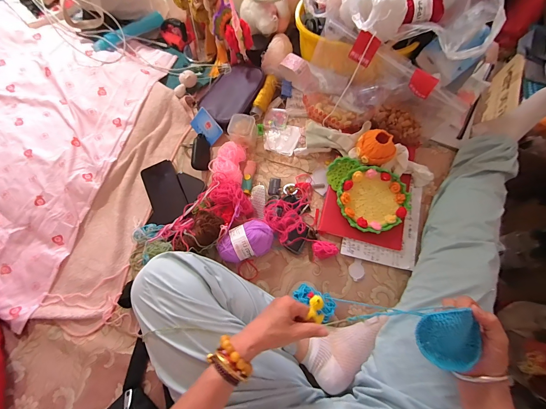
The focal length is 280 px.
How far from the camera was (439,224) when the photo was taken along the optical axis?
58.4 cm

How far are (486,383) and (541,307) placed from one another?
711 millimetres

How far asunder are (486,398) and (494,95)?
1326mm

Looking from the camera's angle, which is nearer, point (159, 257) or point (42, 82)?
point (159, 257)

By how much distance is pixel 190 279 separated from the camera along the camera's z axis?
1.476ft

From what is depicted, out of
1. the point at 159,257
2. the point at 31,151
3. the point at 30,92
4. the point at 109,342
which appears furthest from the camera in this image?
the point at 30,92

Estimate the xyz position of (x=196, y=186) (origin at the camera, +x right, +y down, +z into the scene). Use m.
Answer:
(-0.180, -0.042, 0.649)

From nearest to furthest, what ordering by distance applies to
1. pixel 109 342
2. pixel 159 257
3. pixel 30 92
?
pixel 159 257
pixel 109 342
pixel 30 92

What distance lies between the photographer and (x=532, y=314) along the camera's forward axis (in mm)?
830

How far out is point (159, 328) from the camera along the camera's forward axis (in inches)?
16.95

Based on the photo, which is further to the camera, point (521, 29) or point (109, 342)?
point (521, 29)

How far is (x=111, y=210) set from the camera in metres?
0.63

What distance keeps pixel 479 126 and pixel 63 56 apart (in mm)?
1075

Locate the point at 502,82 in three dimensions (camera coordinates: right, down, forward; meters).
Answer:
(0.992, -0.527, 1.213)

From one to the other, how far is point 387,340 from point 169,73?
0.81 meters

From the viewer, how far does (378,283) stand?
1.902ft

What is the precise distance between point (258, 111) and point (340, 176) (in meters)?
0.26

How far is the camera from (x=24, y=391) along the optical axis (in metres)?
0.51

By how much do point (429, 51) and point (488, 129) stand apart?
0.800 feet

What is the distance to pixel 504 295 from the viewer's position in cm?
103.6

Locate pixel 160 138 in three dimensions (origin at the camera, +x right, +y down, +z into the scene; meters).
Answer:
(-0.281, -0.165, 0.689)

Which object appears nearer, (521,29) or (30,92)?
(30,92)

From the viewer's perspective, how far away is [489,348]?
14.38 inches
